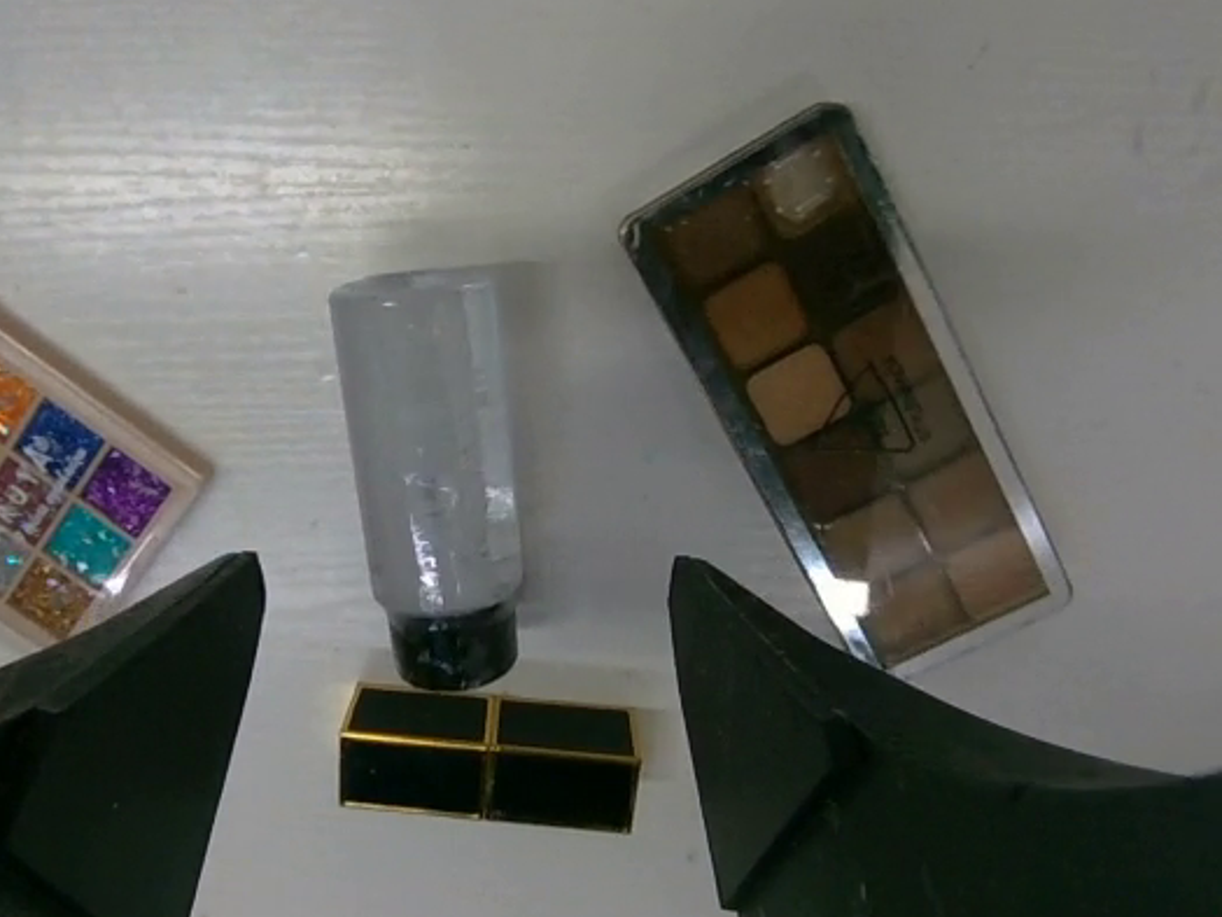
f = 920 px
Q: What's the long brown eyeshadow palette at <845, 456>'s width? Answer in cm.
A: 5.4
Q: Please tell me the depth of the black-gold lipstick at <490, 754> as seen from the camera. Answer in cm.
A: 22.7
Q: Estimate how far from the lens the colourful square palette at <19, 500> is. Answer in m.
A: 0.232
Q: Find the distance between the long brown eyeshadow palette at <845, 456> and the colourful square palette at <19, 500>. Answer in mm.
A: 204
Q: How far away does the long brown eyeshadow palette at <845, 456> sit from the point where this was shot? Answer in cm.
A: 21.3
